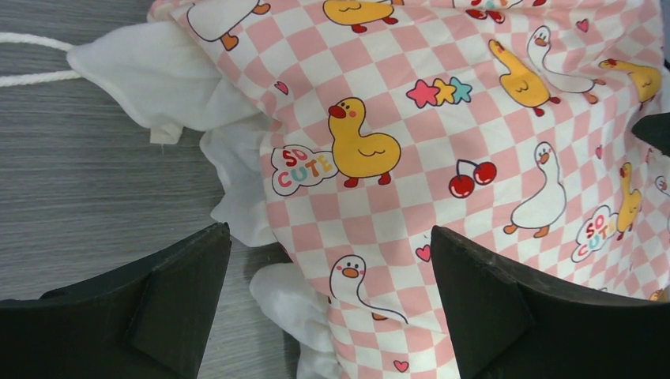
Which direction, left or right, do you sweep the white drawstring at (21, 80) to get it closer to the gripper, as the camera sees it?
Answer: right
Suppose the white drawstring at (21, 80) gets flicked horizontally so it crosses the whole picture before leaving. Does it go right or left?
Answer: right
